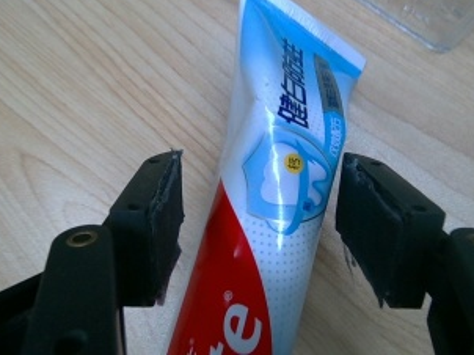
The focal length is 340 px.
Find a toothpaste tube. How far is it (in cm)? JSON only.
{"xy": [270, 214], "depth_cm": 8.9}
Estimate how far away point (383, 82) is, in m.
0.14
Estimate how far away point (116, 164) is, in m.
0.14
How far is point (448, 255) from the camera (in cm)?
6.5
